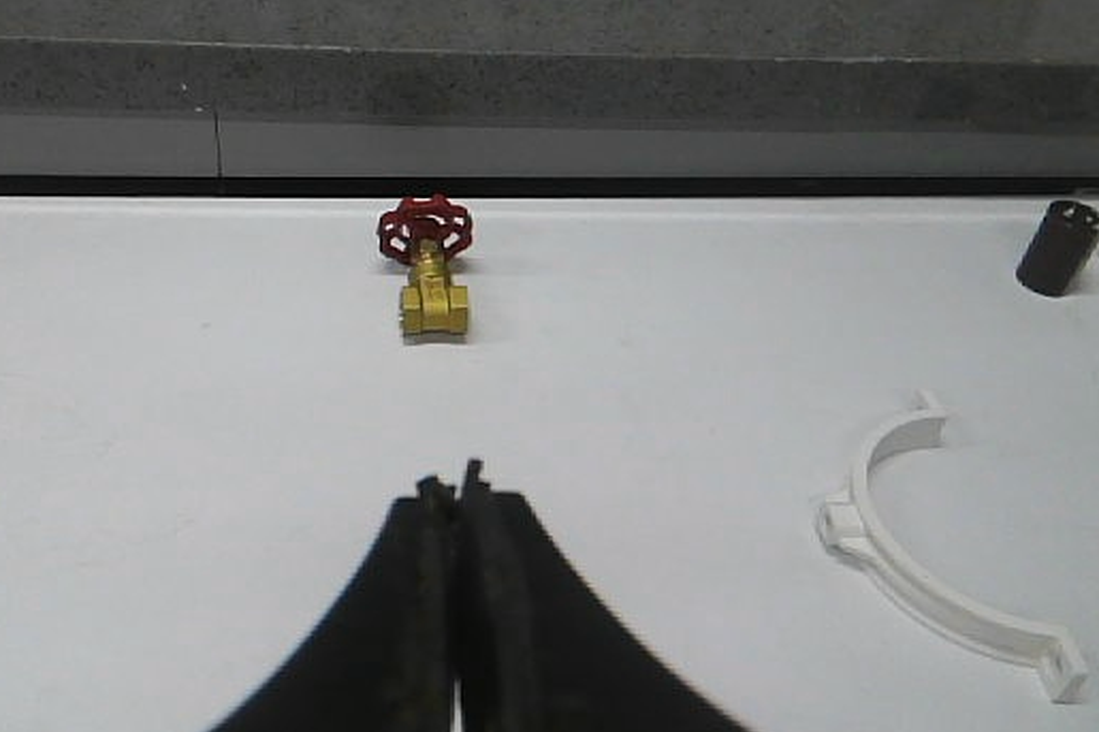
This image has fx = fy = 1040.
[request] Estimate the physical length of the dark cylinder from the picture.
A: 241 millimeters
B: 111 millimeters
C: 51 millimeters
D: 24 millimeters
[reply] C
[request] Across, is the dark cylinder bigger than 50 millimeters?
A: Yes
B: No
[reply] B
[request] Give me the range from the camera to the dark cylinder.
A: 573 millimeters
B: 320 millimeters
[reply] A
